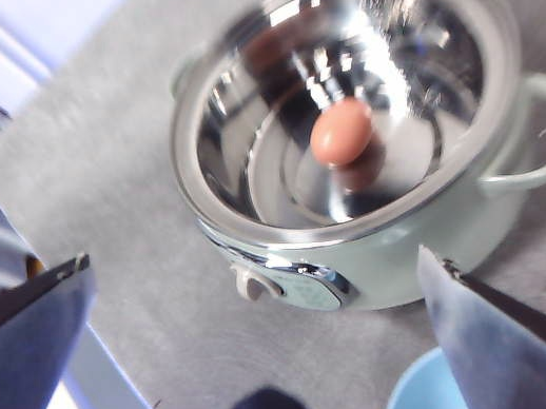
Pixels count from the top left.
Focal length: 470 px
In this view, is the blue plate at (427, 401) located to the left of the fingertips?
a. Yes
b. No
b

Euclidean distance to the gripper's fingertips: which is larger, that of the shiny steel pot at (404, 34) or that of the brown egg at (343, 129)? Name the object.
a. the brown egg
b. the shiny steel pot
b

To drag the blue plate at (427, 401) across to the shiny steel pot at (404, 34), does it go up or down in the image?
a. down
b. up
b

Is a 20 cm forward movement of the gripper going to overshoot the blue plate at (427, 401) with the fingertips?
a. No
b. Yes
b

